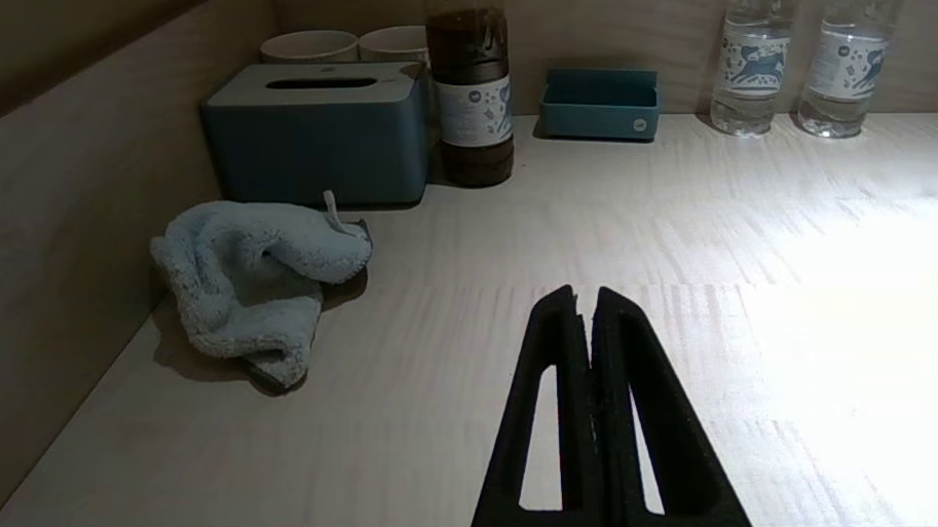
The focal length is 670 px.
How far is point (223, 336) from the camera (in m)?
0.387
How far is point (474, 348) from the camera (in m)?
0.413
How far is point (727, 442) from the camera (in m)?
0.351
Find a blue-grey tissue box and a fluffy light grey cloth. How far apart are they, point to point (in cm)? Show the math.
Blue-grey tissue box: pixel (314, 125), depth: about 50.2 cm
Fluffy light grey cloth: pixel (247, 254), depth: about 40.0 cm
Gap in the image plane: about 11.0 cm
Depth gap = 50.2 - 40.0 = 10.2 cm
Distance = sqrt(gap in the image plane^2 + depth gap^2) = sqrt(11.0^2 + 10.2^2) = 15.0 cm
